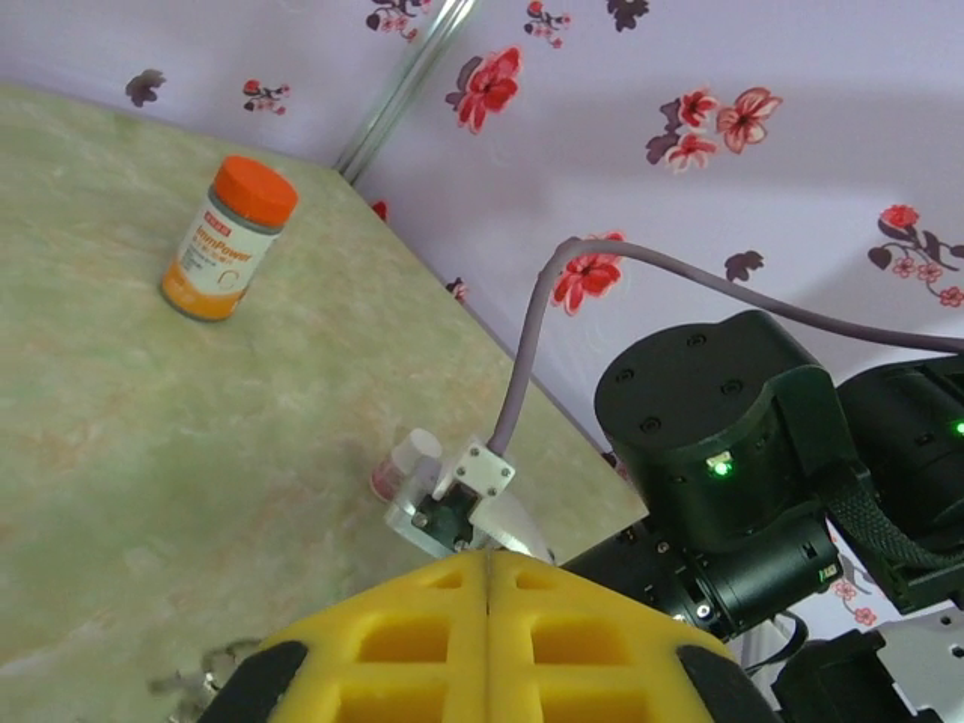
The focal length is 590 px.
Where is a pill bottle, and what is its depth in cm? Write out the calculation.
Location: (249, 204)
Edges: (190, 315), (267, 167)
Size in pixels = √((267 − 190)² + (315 − 167)²) = 167 px
Physical size ≈ 11.5 cm
Depth = focal length × physical size / size in pixels = 590 × 11.5 / 167 = 40.6 cm
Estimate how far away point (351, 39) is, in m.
0.71
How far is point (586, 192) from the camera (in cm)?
73.8
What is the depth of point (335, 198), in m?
0.76
